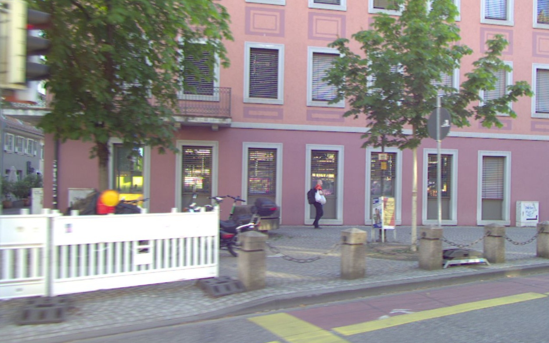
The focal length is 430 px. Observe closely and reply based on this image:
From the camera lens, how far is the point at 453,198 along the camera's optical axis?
17.3 meters

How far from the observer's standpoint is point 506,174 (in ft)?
57.9

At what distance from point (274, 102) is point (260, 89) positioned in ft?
2.31

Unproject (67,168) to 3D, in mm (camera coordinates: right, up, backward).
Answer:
(-7177, 80, -15351)

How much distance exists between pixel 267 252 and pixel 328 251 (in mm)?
1361

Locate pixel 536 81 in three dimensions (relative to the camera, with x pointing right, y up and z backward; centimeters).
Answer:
(1118, 367, -1812)

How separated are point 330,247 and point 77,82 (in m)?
6.15

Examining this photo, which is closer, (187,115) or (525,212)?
(187,115)

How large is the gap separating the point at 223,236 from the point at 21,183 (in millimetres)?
27800

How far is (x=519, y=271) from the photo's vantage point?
300 inches

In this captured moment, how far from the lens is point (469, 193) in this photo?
57.1 ft

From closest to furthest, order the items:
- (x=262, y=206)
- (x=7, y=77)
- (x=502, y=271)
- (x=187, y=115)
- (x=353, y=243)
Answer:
(x=7, y=77) < (x=353, y=243) < (x=502, y=271) < (x=262, y=206) < (x=187, y=115)

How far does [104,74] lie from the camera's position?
8959mm

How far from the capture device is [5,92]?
16.7 feet

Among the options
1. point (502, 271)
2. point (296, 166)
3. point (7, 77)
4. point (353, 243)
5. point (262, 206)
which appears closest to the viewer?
point (7, 77)

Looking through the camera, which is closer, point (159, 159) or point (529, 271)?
point (529, 271)

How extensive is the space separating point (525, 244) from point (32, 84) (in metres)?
11.3

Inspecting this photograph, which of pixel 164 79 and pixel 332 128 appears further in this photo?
pixel 332 128

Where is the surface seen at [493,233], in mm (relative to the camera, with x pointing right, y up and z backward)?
(4303, -1180, -8320)

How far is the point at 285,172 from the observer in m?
16.4

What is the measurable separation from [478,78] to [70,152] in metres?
13.1

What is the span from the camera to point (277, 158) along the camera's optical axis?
53.6 feet

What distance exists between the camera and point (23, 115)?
611 inches
